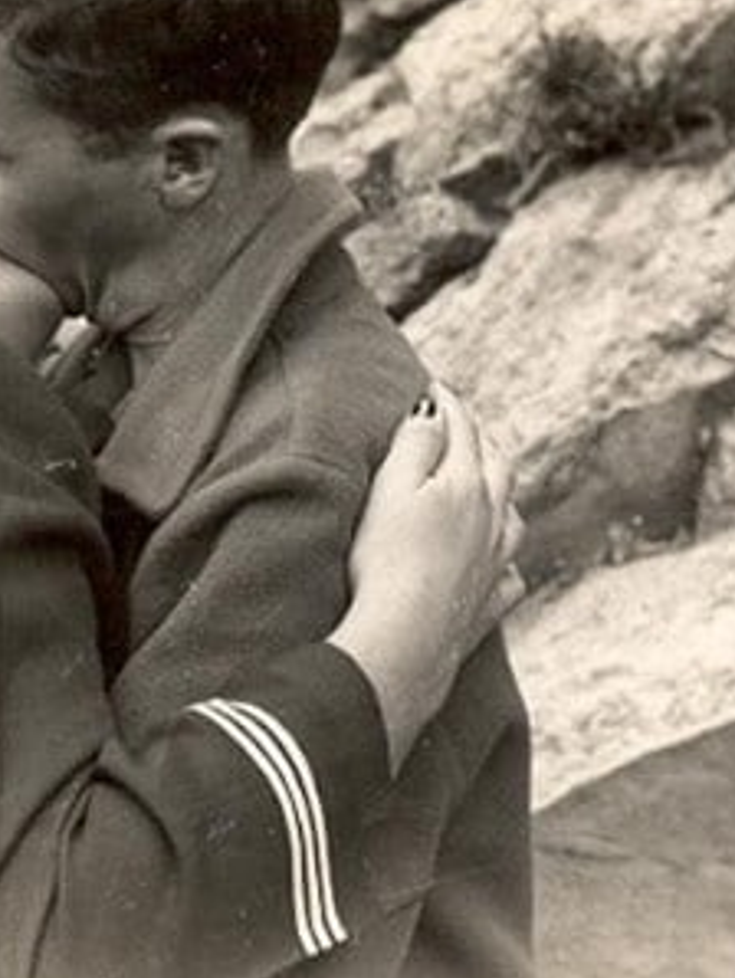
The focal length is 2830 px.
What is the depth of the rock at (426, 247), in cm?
407.8
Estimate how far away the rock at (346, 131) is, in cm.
426.2
